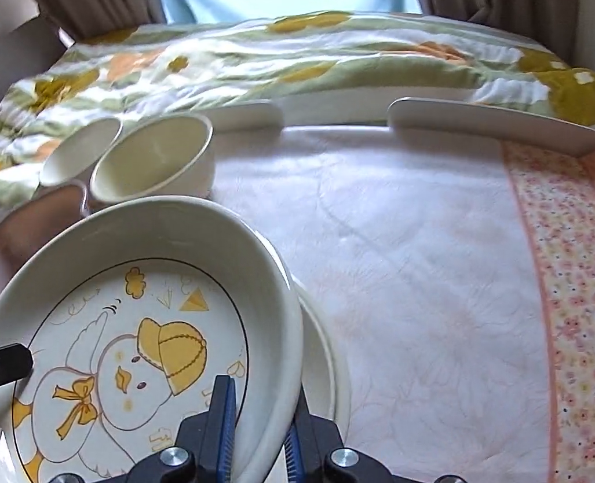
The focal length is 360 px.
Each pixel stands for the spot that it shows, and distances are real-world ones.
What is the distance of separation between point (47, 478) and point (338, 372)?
146mm

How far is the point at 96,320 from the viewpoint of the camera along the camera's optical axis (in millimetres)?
149

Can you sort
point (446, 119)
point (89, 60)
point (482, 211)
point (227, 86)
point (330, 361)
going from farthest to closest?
1. point (89, 60)
2. point (227, 86)
3. point (446, 119)
4. point (482, 211)
5. point (330, 361)

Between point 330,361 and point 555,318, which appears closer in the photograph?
point 330,361

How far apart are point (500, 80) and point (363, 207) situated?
2.003ft

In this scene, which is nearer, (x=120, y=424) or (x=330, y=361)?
(x=120, y=424)

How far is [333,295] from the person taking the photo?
9.04 inches

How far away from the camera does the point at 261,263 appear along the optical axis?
12.7 cm

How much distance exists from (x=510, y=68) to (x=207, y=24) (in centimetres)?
112.5

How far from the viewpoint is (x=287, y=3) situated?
4.021 ft

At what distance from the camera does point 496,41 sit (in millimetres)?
814

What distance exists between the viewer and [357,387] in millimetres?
189

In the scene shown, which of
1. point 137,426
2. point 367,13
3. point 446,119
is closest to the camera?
point 137,426

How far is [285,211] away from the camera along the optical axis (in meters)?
0.28

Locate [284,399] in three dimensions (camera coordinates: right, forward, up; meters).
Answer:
(-0.003, 0.089, -0.042)

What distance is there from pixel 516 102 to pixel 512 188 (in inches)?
19.11

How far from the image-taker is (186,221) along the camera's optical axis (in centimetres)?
15.5

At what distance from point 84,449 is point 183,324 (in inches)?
2.84

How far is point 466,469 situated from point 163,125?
0.35 metres

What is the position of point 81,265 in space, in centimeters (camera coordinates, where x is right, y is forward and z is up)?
(-11.3, 16.3, -0.9)

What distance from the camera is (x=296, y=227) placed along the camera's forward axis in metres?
0.27

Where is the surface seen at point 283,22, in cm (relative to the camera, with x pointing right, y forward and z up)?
(-2.3, 99.0, 71.2)
